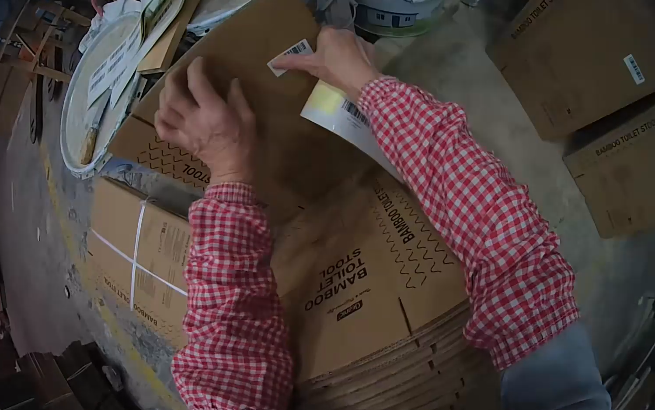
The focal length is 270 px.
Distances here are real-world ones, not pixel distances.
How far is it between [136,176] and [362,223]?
0.903 meters

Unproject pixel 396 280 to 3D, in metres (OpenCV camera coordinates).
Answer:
(0.076, 0.081, 0.279)

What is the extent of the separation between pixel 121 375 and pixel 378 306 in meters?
1.400

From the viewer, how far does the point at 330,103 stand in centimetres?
31.8

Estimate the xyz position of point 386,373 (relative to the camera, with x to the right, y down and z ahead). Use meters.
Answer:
(0.060, 0.164, 0.224)

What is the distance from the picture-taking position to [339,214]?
0.551 m

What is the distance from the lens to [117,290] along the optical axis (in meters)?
0.551

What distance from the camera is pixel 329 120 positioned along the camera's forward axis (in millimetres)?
320

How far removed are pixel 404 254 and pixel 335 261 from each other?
13.0cm

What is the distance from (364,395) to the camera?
0.743 ft

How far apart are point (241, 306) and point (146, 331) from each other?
0.948m

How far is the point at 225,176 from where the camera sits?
0.926 ft

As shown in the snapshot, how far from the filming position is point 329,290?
347 millimetres

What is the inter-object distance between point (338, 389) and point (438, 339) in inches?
4.57

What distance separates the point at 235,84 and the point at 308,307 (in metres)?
0.302

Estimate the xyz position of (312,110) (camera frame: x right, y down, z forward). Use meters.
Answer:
(-0.019, -0.121, 0.329)

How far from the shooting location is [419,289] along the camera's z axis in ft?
0.807

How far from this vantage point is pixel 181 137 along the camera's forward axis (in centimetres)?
26.2
